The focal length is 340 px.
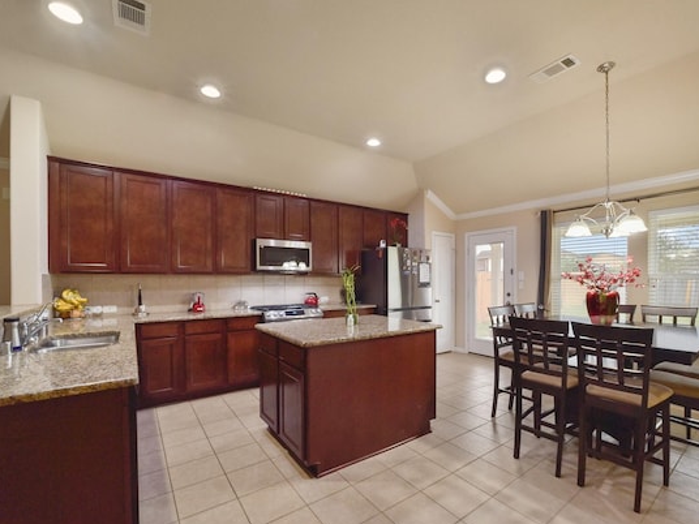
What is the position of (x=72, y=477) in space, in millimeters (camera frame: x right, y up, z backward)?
(-977, -768, -1263)

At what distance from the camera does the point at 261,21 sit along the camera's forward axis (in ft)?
7.42

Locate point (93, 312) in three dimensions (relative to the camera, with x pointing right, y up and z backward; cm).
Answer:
(-257, -51, -362)

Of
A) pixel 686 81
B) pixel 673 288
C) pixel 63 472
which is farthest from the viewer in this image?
pixel 673 288

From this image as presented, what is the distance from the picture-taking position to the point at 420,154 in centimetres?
445

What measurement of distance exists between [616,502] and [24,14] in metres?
4.63

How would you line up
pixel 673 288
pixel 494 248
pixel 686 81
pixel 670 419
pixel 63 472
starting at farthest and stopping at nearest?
pixel 494 248
pixel 673 288
pixel 686 81
pixel 670 419
pixel 63 472

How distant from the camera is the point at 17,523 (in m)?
1.19

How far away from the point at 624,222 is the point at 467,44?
182cm

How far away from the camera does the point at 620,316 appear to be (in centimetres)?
349

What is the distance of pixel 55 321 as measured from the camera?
10.4 ft

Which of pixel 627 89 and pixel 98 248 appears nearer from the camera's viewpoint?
pixel 627 89

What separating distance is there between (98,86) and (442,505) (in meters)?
4.03

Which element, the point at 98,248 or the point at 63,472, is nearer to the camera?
the point at 63,472

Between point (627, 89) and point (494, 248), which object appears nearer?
point (627, 89)

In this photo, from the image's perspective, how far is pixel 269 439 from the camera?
2.72 m

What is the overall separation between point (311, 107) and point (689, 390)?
12.1 feet

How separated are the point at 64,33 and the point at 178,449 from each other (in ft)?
9.91

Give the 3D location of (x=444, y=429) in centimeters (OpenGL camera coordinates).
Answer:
(81, -143, -280)

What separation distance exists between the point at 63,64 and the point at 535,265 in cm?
531

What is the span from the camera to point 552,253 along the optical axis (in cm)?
432

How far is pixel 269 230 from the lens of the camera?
4.40 meters

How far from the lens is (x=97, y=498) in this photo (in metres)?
1.29
